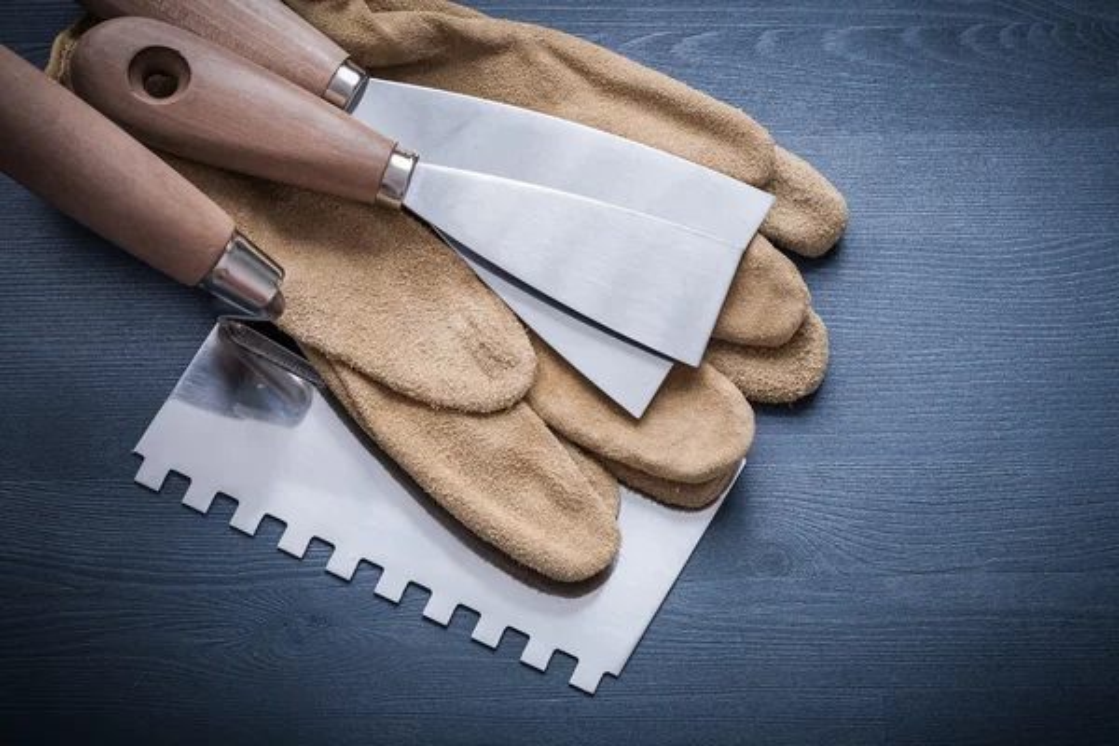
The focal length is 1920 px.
What's the camera depth reading for the metal ferrule at 247,278? Answer: About 550 millimeters.
I want to know how far the notched trowel at 388,511 is from the camera. Answer: About 590 millimeters.
distance camera the putty knife at 379,170 Answer: About 570 millimeters.
I want to know how far the surface at 439,379 is from the camera. Answer: About 575 millimeters.
Is the surface at 247,204 nearer than 1100 millimeters to the camera or not? Answer: Yes.
What's the range from the camera to the surface at 1097,625? Answer: About 595 millimeters.
From this vantage point, how far off is the surface at 515,332? Answer: About 581 millimeters.
